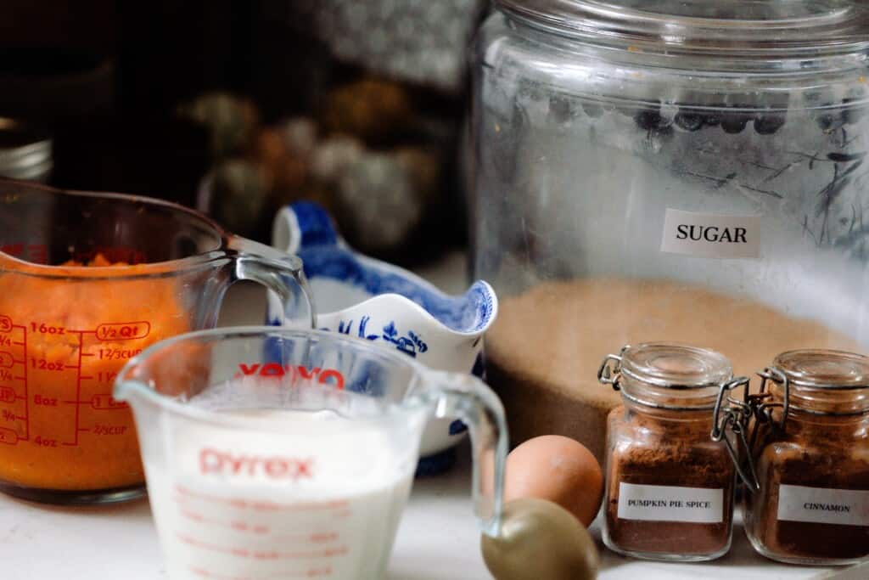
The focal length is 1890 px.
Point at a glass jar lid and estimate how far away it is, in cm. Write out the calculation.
Position in the image: (668, 375)
Edges: (601, 370), (731, 377)
Apparent span = sqrt((731 - 601)^2 + (377 - 370)^2) = 130 px
Actual span ≈ 5.3 cm
Depth = focal length * actual span / apparent span = 1890 * 5.3 / 130 = 77.1 cm
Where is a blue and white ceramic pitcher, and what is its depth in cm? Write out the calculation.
Position in the image: (388, 310)
Edges: (281, 211), (463, 427)
Apparent span = sqrt((463 - 281)^2 + (427 - 211)^2) = 282 px
Actual span ≈ 13.0 cm
Depth = focal length * actual span / apparent span = 1890 * 13.0 / 282 = 87.1 cm
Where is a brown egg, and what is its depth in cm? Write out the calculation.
Position in the image: (556, 475)
Edges: (507, 457), (602, 492)
Apparent span = sqrt((602 - 507)^2 + (492 - 457)^2) = 101 px
Actual span ≈ 4.2 cm
Depth = focal length * actual span / apparent span = 1890 * 4.2 / 101 = 78.6 cm
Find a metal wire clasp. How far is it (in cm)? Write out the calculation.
Position in the image: (736, 427)
Edges: (726, 383), (750, 490)
Apparent span = sqrt((750 - 726)^2 + (490 - 383)^2) = 110 px
Actual span ≈ 4.5 cm
Depth = focal length * actual span / apparent span = 1890 * 4.5 / 110 = 77.3 cm
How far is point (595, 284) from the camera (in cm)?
84.7
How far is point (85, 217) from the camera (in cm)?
86.3
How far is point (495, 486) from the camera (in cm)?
72.2
